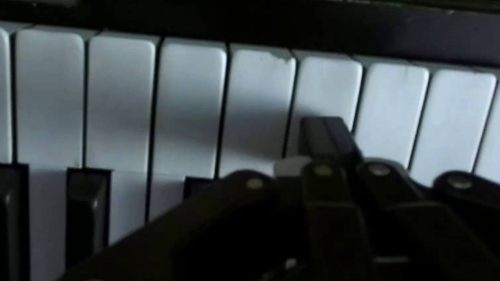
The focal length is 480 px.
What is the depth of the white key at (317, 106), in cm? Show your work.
Actual size ~ 2.1 cm
Endpoints: (294, 103), (355, 111)
Size in the image = sqrt((355 - 294)**2 + (111 - 103)**2) = 62 px
Distance from the camera = focal length * actual size / size in the image = 480 * 2.1 / 62 = 16.3 cm
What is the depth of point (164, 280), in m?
0.090
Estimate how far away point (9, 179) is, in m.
0.163
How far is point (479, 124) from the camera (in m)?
0.170
